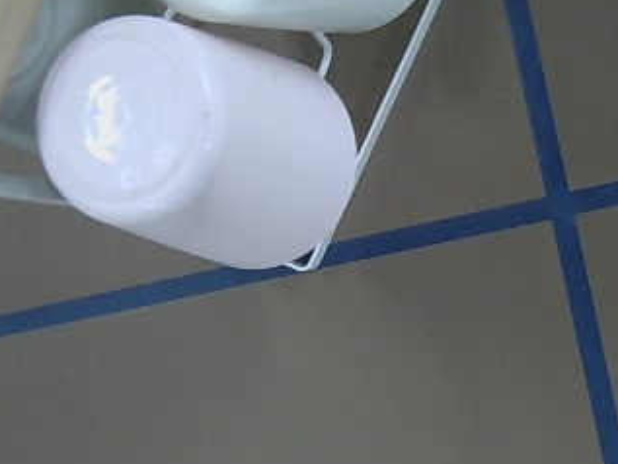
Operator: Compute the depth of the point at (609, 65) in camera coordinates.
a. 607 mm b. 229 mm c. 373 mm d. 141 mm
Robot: c.
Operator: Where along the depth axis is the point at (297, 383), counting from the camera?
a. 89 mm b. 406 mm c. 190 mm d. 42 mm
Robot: b.
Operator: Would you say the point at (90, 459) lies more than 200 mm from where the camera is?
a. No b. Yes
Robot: b.
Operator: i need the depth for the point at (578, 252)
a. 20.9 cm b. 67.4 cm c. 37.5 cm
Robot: c.
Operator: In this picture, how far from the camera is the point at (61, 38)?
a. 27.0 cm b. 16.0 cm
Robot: a.
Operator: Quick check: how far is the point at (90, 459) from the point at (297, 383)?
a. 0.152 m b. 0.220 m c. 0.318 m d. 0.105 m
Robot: d.
